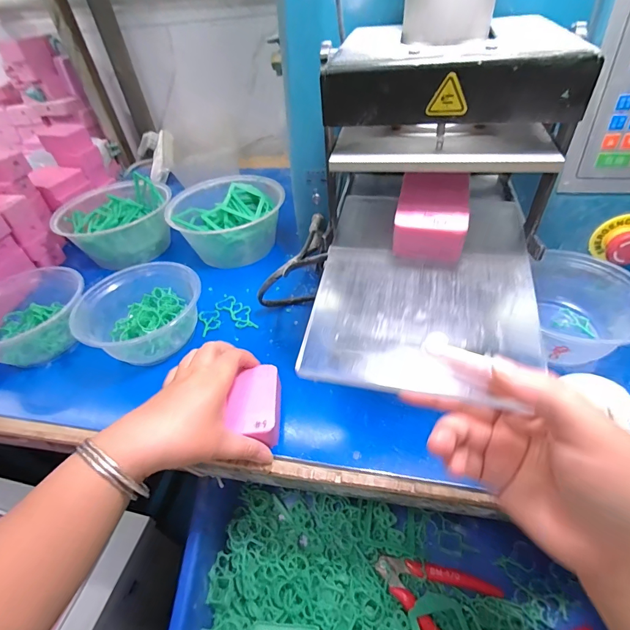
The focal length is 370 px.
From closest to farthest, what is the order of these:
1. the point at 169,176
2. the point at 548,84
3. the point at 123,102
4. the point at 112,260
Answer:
the point at 548,84
the point at 112,260
the point at 169,176
the point at 123,102

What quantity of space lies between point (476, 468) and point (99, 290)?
0.421 m

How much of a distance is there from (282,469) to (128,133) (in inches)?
33.59

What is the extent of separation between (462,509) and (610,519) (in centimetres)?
16.7

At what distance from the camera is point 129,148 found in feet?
2.774

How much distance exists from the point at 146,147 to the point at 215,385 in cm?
72.6

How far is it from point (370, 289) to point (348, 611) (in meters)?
0.312

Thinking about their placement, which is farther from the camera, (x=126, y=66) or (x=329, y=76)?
(x=126, y=66)

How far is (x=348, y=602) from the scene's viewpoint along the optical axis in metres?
0.349

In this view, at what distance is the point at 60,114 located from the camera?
30.43 inches

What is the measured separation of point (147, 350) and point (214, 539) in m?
0.210

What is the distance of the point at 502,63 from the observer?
0.187m

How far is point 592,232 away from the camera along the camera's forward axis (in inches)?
15.81

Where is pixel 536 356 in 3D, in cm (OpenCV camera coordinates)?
(12.1, 2.3, 20.0)

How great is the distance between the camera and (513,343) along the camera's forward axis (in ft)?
0.684

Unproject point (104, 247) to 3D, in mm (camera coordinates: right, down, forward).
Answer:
(-293, -94, 509)

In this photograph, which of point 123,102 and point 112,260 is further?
point 123,102

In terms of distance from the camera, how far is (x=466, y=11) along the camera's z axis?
0.743 ft

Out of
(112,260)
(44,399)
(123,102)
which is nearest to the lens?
(44,399)

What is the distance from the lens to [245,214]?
504mm

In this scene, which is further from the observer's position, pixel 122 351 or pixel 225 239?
pixel 225 239

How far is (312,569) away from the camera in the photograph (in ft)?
1.206

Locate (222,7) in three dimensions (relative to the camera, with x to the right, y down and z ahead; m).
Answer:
(-0.180, -0.598, 0.712)
